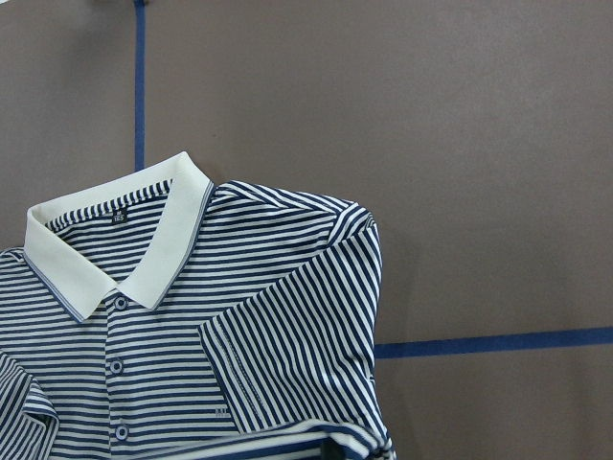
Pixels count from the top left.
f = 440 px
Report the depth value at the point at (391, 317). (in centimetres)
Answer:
30.6
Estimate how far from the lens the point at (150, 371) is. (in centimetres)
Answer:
34.2
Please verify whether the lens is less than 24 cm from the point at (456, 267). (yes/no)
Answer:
no
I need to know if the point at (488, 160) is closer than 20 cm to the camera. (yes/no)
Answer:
no
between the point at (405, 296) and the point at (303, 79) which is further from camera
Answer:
point at (303, 79)
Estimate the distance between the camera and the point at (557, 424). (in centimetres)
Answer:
26.6
